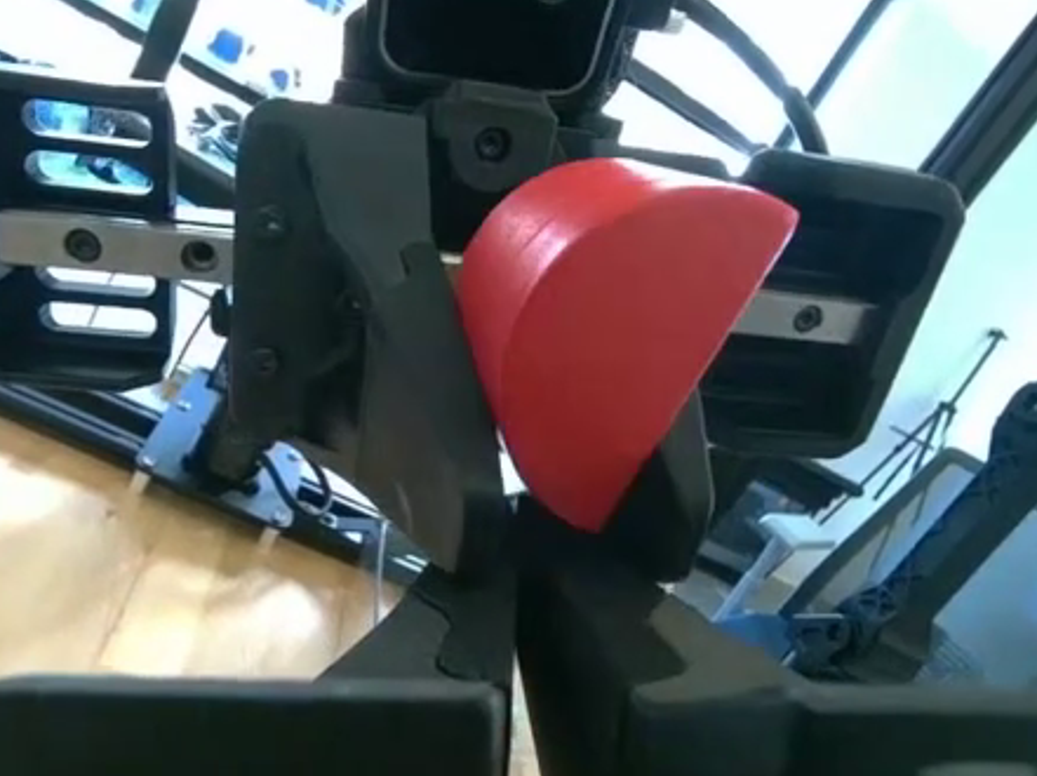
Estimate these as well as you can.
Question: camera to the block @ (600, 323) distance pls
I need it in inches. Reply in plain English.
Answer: The camera sees the block @ (600, 323) at a depth of 4 in.

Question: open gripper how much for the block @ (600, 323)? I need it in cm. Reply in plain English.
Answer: The span of the block @ (600, 323) from edge to edge is 4 cm.

